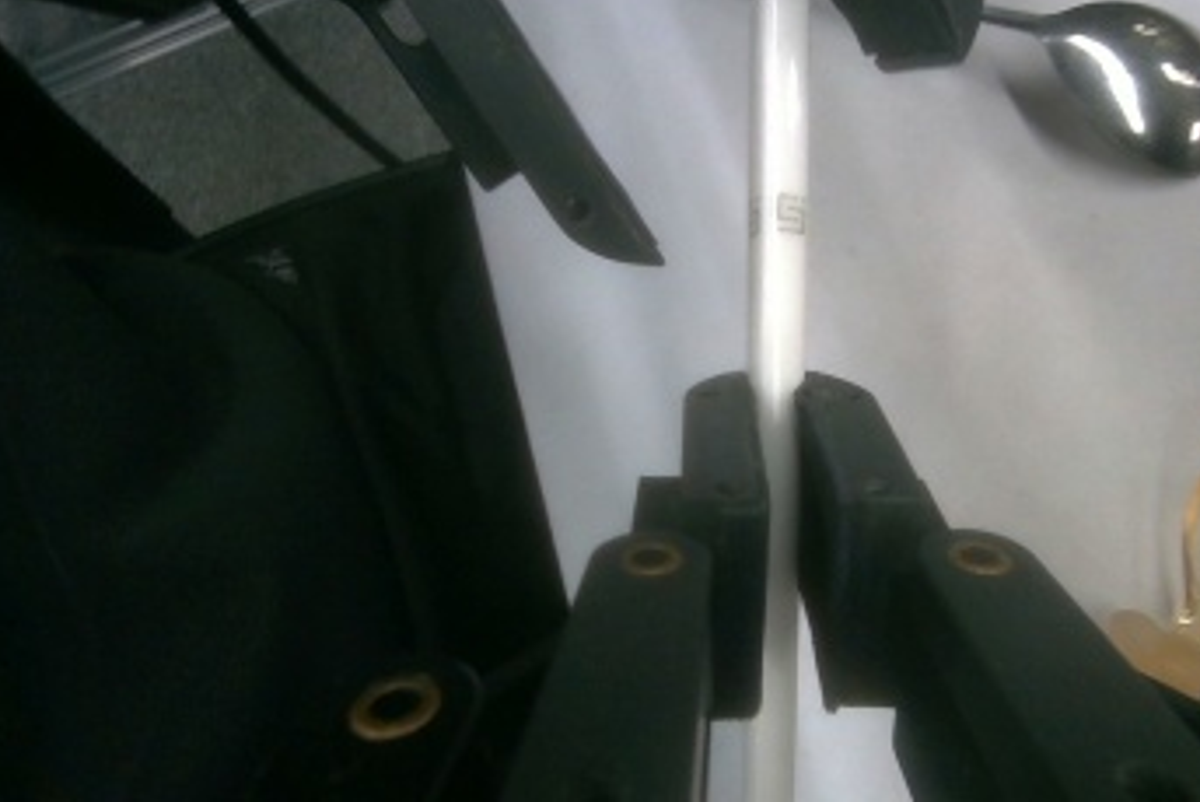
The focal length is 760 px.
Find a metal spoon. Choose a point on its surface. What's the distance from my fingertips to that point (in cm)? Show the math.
Where the fingertips would meet: at (765, 440), depth ≈ 11.2 cm
Metal spoon: at (1152, 82), depth ≈ 17.6 cm
Forward = object depth - fingertip depth = 17.6 - 11.2 = 6.4 cm
Right of the fingertips ≈ 9.6 cm
Down from the fingertips ≈ -7.9 cm
Total distance = √(forward² + right² + down²) = √(6.4² + 9.6² + (-7.9)²) = 14.0 cm
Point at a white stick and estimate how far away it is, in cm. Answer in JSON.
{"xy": [781, 40], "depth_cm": 8.6}
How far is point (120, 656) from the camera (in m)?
0.19
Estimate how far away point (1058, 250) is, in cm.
17.6
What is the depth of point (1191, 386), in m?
0.16
